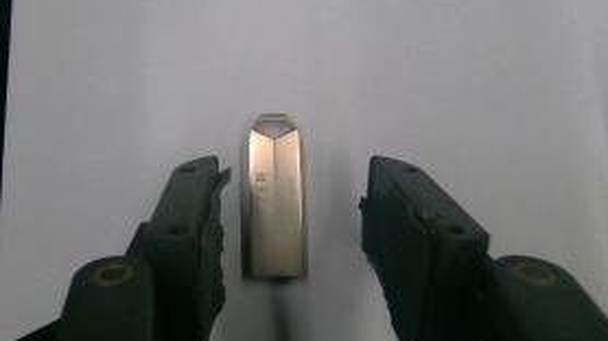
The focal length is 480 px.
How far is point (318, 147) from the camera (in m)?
0.115
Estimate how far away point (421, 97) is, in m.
0.117
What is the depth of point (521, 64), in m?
0.118
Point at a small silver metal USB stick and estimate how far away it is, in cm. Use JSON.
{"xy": [276, 202], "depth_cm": 11.1}
